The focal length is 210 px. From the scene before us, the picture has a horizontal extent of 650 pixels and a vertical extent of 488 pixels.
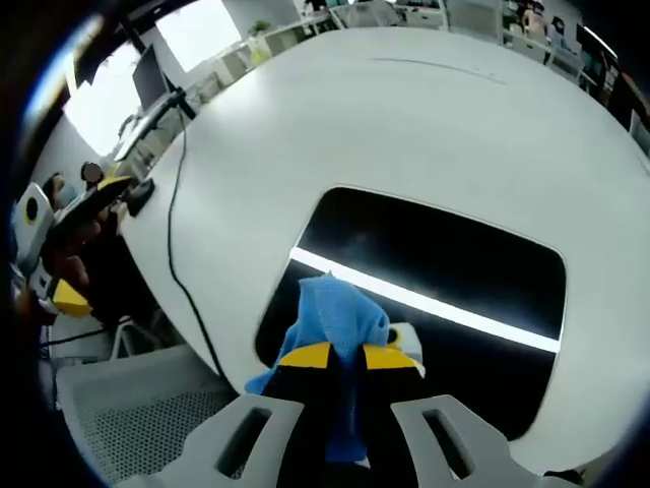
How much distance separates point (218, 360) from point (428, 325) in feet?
0.558

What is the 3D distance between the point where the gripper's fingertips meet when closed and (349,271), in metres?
0.045

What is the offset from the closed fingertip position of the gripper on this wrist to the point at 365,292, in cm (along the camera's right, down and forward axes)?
(0.7, -2.6, 1.4)

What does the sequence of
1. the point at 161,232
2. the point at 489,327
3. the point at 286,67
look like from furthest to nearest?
the point at 286,67
the point at 161,232
the point at 489,327

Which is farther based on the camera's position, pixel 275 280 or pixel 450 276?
pixel 275 280

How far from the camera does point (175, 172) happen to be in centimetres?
31.0

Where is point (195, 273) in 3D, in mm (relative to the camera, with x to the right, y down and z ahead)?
(-150, 27, 191)

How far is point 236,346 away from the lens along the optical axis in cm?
15.0

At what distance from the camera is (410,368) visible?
0.248ft

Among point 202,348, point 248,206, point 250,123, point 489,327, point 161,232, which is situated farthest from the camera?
point 250,123

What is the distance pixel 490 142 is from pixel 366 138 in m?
0.142

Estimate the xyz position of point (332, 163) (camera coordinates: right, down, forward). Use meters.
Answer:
(-0.005, -0.085, 0.201)

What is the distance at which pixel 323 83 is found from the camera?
298 mm

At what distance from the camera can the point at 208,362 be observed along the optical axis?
148mm

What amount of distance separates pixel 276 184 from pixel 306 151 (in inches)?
2.00

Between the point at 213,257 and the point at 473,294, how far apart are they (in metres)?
0.229

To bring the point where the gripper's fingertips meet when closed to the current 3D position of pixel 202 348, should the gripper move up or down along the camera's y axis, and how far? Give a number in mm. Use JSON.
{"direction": "down", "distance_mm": 37}

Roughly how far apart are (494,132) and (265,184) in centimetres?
27.4

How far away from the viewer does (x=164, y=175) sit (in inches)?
12.96

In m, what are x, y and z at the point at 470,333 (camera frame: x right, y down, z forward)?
(0.087, 0.055, 0.112)

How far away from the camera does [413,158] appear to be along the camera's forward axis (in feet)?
0.595

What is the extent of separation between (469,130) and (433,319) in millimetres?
210

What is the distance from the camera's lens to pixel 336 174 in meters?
0.194

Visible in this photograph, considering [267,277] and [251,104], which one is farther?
[251,104]

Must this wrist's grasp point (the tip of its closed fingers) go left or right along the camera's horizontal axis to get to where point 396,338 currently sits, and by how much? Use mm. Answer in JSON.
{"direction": "right", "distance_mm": 25}

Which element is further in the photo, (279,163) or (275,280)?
(279,163)

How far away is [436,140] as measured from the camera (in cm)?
18.5
